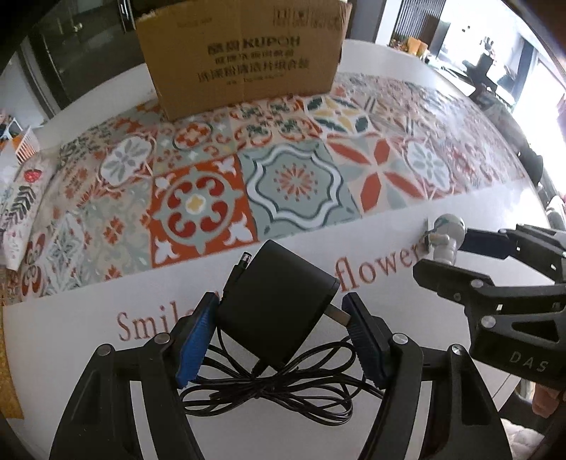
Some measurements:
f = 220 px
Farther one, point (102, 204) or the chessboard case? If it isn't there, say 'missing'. missing
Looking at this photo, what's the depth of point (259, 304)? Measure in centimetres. 9.6 cm
